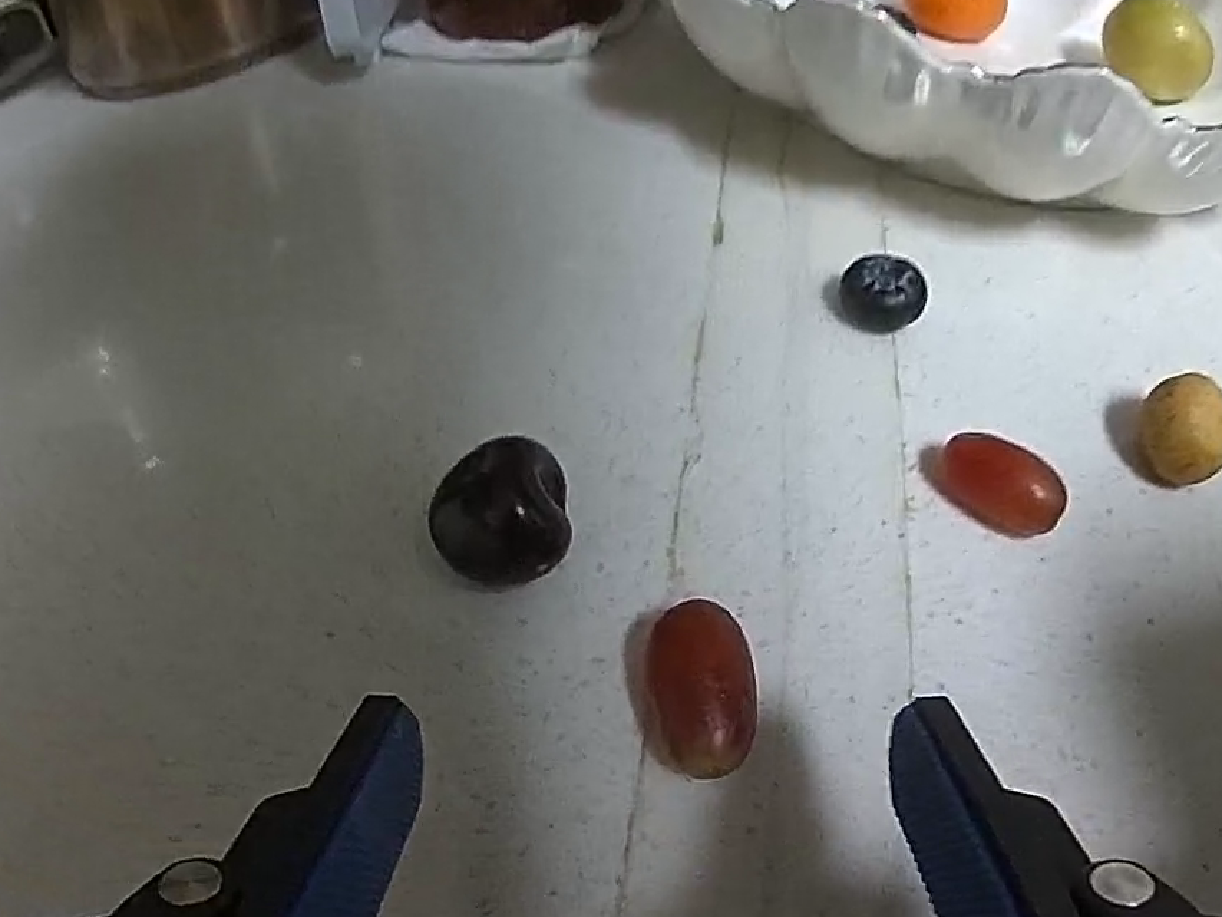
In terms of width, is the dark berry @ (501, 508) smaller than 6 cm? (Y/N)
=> Y
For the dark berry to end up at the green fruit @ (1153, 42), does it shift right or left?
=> Right
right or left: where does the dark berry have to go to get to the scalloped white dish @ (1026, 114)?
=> Right
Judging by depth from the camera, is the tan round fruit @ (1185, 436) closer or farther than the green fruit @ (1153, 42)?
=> Closer
